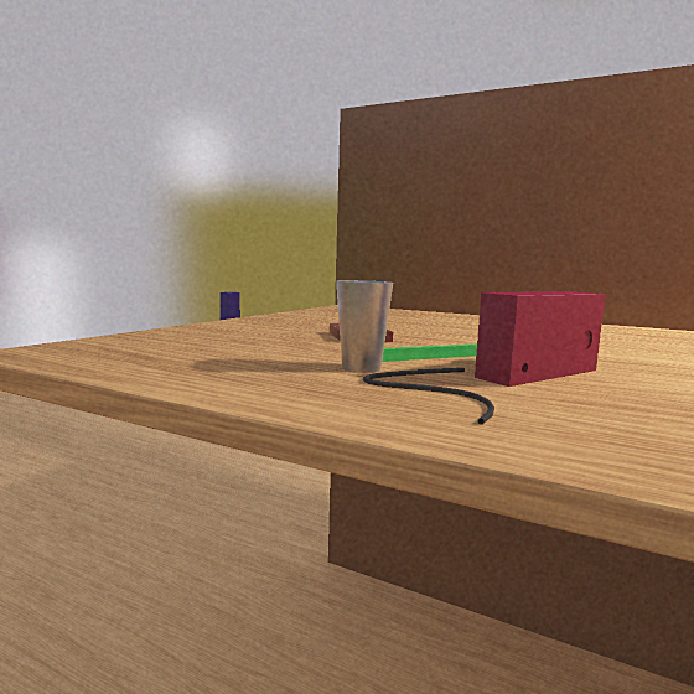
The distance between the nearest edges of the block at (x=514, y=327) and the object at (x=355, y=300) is 0.104 meters.
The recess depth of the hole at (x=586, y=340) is 0.003 meters.
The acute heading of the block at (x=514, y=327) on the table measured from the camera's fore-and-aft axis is 55°.
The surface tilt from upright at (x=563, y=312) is 0°.
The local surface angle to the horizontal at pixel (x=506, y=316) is 90°.
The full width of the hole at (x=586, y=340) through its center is 0.026 meters.
